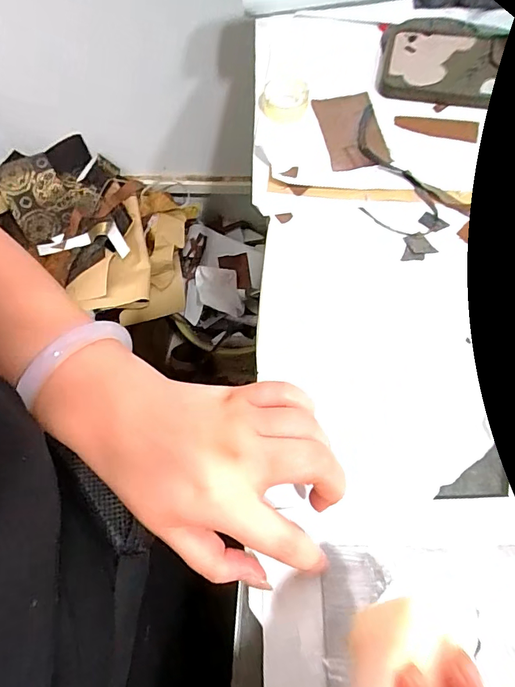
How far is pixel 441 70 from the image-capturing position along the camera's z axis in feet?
1.280

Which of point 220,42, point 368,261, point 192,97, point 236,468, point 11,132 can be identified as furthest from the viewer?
point 11,132

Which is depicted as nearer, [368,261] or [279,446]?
[279,446]

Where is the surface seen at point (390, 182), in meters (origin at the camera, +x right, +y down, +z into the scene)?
(0.110, -0.133, 0.361)

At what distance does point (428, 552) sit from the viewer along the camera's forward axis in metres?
0.267

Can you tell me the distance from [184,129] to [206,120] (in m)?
0.045

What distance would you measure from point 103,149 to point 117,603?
70.3 centimetres

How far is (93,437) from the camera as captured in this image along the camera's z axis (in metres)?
0.245

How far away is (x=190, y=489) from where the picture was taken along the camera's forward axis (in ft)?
0.756

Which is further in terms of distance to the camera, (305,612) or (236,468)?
(305,612)

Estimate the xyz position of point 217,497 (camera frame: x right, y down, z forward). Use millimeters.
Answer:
(-21, 81, 228)

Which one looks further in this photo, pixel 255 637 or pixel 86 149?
pixel 86 149

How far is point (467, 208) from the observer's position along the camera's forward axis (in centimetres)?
35.2

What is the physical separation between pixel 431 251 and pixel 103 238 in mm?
571

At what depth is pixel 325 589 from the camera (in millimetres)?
263

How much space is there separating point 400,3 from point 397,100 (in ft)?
0.407

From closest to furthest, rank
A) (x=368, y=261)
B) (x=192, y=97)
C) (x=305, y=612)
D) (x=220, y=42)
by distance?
(x=305, y=612)
(x=368, y=261)
(x=220, y=42)
(x=192, y=97)

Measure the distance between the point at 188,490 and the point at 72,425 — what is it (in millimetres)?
78

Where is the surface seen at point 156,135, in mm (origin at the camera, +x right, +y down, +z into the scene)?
(-168, -347, 728)

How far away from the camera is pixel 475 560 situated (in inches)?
10.45

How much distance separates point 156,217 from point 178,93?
203mm

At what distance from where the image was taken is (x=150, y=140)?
2.429ft

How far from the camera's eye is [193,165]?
2.588 feet
